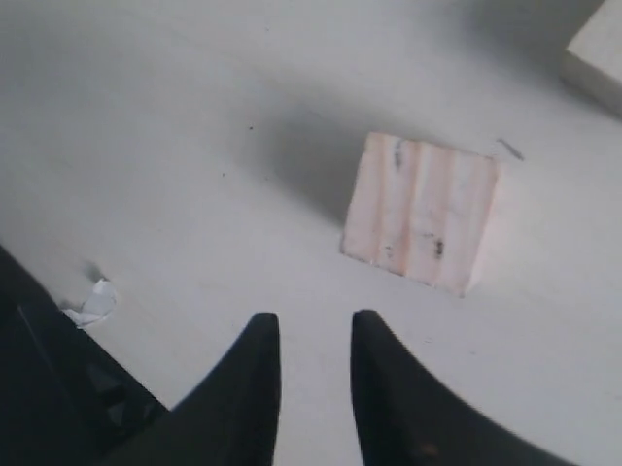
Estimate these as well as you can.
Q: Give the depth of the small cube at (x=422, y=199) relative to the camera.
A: ~174 millimetres
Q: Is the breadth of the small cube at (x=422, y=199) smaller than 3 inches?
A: yes
